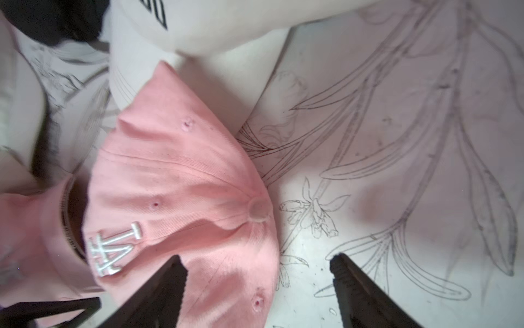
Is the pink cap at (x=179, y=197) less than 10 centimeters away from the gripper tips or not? yes
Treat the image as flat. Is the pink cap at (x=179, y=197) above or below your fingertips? above
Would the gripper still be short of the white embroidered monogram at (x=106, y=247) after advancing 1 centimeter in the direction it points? yes
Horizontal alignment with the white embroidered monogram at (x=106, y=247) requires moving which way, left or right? left
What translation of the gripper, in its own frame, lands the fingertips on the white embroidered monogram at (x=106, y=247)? left 11.4 centimeters, down 2.8 centimeters, forward 3.3 centimeters
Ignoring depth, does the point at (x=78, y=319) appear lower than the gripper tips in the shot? yes
